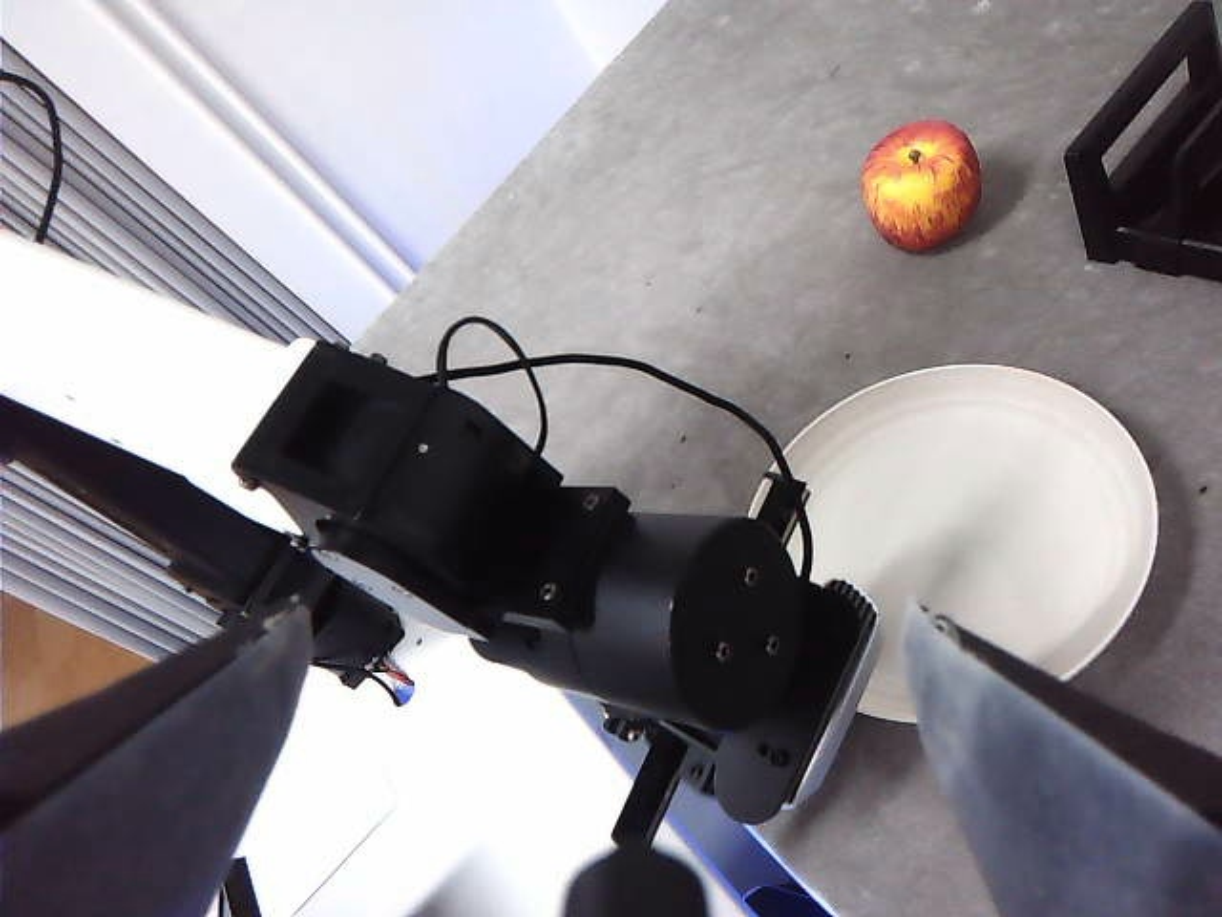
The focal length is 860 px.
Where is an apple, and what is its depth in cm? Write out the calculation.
Position in the image: (921, 184)
Opposite edges: (899, 127), (946, 244)
Span in the image = sqrt((946 - 899)^2 + (244 - 127)^2) = 126 px
True span ≈ 7.8 cm
Distance = focal length * true span / span in the image = 860 * 7.8 / 126 = 53.2 cm
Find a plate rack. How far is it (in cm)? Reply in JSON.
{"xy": [1156, 151], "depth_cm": 46.0}
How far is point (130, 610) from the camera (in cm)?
145.4
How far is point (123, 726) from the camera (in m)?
0.086
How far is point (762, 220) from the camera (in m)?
0.669
